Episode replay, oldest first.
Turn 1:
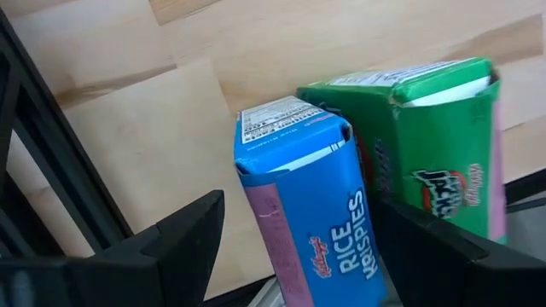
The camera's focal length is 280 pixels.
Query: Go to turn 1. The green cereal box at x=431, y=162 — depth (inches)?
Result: The distance from the camera to the green cereal box at x=431, y=162 comes out to 3.7 in.
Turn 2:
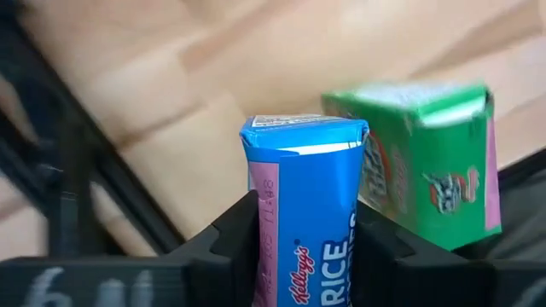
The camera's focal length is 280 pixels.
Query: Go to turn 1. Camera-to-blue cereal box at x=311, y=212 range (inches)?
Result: The camera is separated from the blue cereal box at x=311, y=212 by 3.4 in.
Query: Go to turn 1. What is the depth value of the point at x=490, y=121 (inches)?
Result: Relative to the camera, the point at x=490, y=121 sits at a depth of 3.6 in.
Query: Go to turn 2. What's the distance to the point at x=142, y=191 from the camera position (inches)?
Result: Looking through the camera, the point at x=142, y=191 is about 9.1 in away.
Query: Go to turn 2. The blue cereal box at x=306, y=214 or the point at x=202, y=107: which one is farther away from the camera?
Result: Comparing how far the blue cereal box at x=306, y=214 and the point at x=202, y=107 are from the camera, the farther is the point at x=202, y=107.
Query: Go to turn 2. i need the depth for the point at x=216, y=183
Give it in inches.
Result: Seen from the camera, the point at x=216, y=183 lies at a depth of 9.6 in.
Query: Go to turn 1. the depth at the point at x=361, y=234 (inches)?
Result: In camera coordinates, the point at x=361, y=234 has a depth of 3.7 in.
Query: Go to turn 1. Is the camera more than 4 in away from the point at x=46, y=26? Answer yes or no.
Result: Yes.
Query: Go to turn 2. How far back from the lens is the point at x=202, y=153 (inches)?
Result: The distance from the camera to the point at x=202, y=153 is 9.2 in.
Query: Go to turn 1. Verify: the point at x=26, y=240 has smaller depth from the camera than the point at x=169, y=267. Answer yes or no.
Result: No.
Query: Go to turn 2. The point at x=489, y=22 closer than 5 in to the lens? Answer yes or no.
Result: No.
